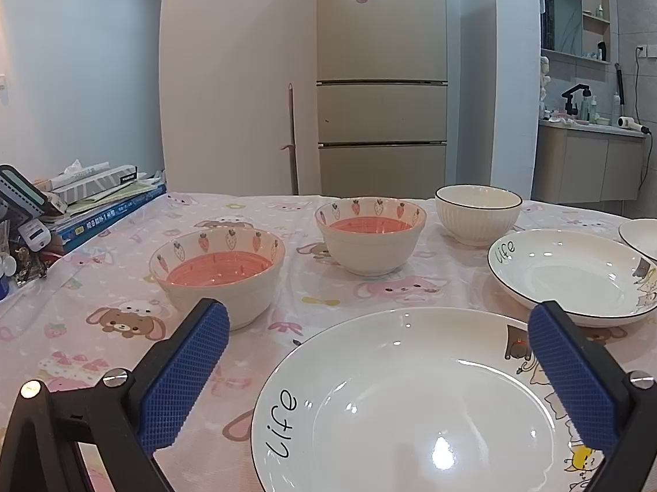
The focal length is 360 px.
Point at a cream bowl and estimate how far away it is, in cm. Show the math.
Position in the image: (366, 245)
Opposite edges: (323, 237), (418, 237)
Span in pixels = 418 − 323 = 95 px
Actual span ≈ 9.4 cm
Depth = focal length × actual span / span in pixels = 360 × 9.4 / 95 = 35.6 cm
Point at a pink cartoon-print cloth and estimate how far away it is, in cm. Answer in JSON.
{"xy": [99, 309], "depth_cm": 26.2}
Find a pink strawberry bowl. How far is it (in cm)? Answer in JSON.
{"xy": [227, 265], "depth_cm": 32.5}
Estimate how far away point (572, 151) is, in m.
1.570
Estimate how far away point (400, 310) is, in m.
0.252
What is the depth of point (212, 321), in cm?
9.1
